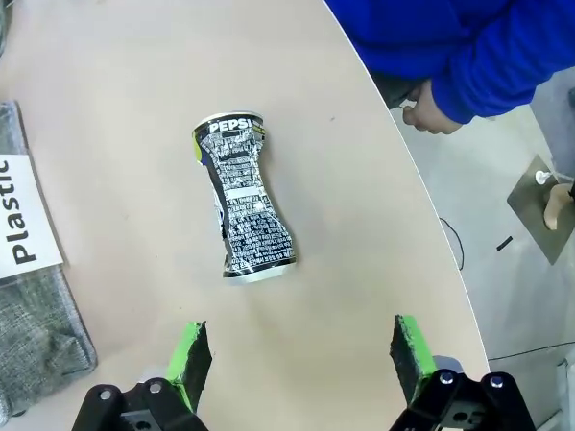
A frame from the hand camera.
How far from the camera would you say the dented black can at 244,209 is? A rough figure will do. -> 22cm
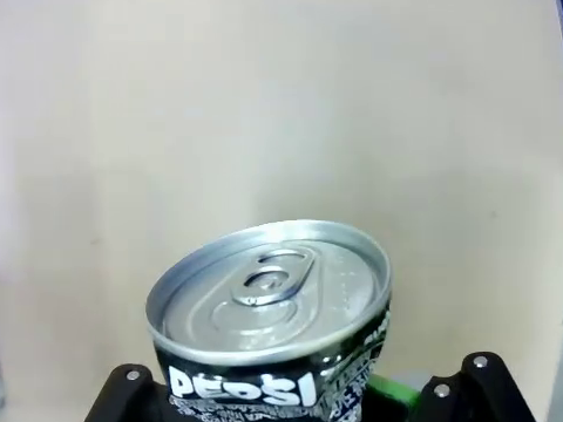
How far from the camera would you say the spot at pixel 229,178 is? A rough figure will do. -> 18cm
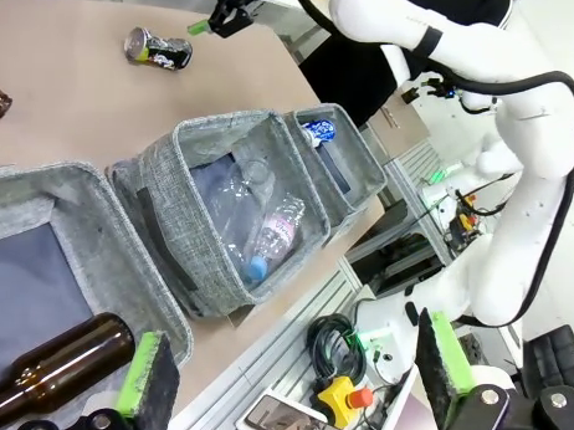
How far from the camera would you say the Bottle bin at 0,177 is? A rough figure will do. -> 33cm
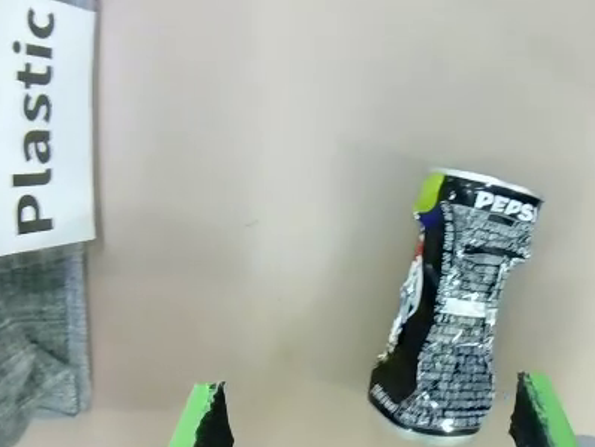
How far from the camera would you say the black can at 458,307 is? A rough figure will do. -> 20cm
